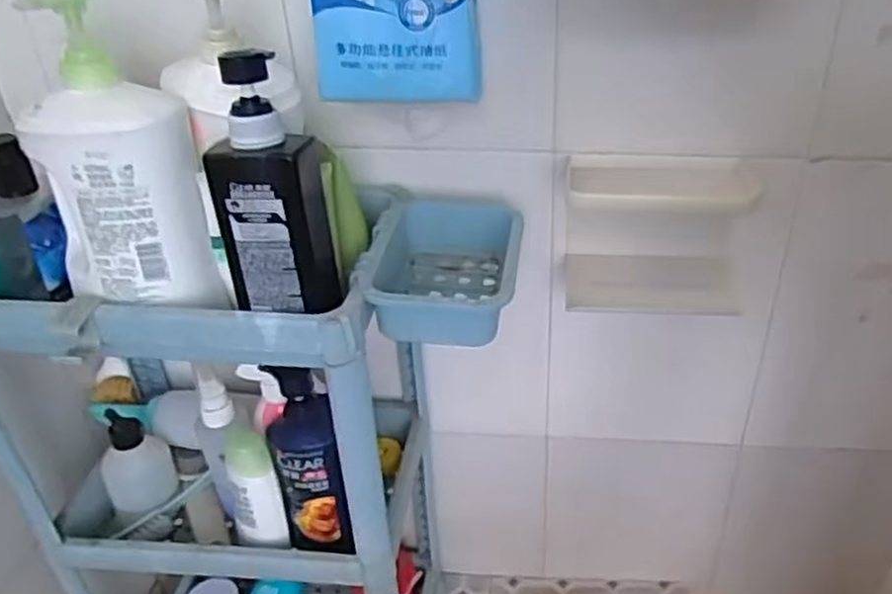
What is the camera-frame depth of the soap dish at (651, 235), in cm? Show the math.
Opposite edges: (565, 192), (762, 192)
Physical size across the view ≈ 19.5 cm
Apparent size = 762 − 565 = 197 px
Focal length ≈ 740 px
Depth = focal length × physical size / apparent size = 740 × 19.5 / 197 = 73.2 cm
